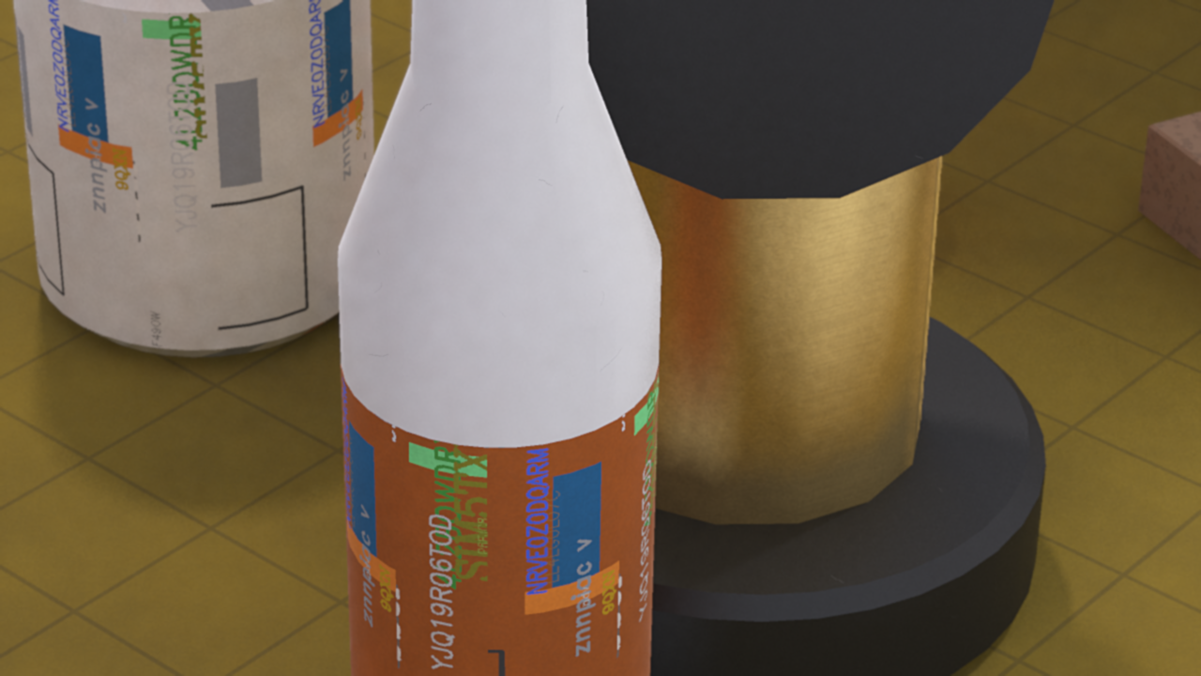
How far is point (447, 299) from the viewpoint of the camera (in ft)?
1.935

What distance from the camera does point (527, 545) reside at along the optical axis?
61.5 centimetres

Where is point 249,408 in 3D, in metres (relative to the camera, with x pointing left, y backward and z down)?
(0.086, -0.816, 0.017)

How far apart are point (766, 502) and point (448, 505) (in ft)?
0.405

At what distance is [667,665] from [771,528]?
0.038 m

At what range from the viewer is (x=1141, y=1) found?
3.304 feet

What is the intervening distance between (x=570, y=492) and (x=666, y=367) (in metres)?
0.096

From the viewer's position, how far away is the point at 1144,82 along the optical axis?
3.163 feet

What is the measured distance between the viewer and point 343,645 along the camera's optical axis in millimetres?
738

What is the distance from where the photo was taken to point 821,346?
69.7 centimetres

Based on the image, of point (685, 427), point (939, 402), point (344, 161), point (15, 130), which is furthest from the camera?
point (15, 130)

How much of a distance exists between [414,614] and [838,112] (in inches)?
5.01

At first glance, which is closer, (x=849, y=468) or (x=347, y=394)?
(x=347, y=394)

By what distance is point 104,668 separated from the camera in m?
0.730

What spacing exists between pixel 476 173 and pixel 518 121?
0.012m

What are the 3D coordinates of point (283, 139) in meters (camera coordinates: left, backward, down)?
(0.077, -0.803, -0.048)

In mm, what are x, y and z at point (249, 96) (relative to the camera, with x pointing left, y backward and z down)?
(84, -792, -58)

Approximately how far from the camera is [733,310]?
69.0 centimetres

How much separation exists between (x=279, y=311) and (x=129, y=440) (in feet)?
0.171

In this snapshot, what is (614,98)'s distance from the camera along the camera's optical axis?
64.2 centimetres

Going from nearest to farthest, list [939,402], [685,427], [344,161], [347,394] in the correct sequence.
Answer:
[347,394], [685,427], [939,402], [344,161]

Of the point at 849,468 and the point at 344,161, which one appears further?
the point at 344,161
